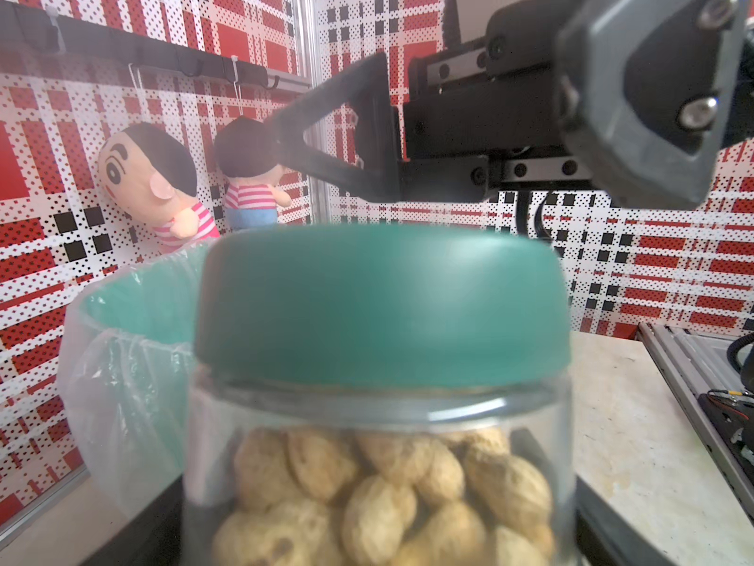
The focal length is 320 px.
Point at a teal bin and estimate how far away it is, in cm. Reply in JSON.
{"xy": [126, 358], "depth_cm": 16.0}
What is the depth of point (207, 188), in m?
0.555
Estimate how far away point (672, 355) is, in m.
0.550
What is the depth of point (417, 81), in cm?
16.1
